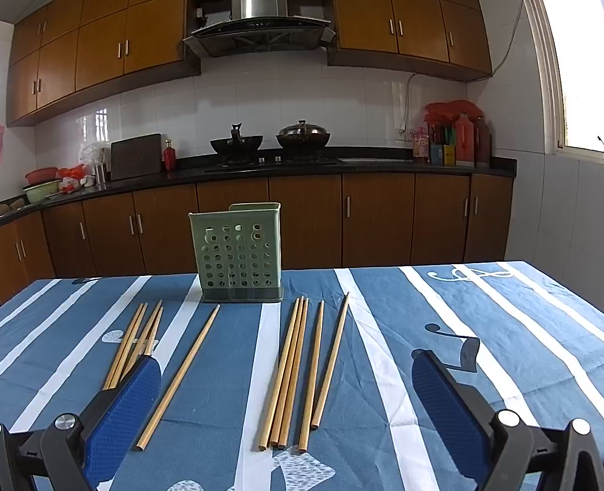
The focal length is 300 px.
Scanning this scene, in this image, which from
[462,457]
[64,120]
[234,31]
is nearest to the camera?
[462,457]

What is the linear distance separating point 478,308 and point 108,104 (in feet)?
8.267

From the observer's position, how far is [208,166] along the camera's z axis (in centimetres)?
187.7

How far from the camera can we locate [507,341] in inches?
12.79

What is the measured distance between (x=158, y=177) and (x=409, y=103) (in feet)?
5.809

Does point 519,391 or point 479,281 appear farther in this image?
point 479,281

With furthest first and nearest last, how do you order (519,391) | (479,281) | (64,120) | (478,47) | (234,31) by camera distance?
(64,120)
(478,47)
(234,31)
(479,281)
(519,391)

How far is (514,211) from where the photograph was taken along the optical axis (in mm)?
1612

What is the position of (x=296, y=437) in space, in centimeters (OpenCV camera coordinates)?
(-0.3, 16.3, 22.2)

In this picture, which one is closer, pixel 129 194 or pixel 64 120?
pixel 129 194

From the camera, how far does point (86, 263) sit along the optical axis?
1557 mm

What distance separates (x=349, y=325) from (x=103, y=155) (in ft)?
7.428

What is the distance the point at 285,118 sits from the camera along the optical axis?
1945 millimetres

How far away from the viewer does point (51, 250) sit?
1510mm

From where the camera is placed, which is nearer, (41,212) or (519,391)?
(519,391)

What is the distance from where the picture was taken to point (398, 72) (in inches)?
74.06

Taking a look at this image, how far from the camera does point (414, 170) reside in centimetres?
153.8

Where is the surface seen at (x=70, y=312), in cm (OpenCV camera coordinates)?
(-40.7, 11.0, 41.2)

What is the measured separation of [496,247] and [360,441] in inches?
76.45

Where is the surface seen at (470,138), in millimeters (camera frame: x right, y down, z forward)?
(1086, -706, 1662)

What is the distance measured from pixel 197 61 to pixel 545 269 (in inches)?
99.70

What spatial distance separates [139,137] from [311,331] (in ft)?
6.817

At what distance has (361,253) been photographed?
166.5 cm
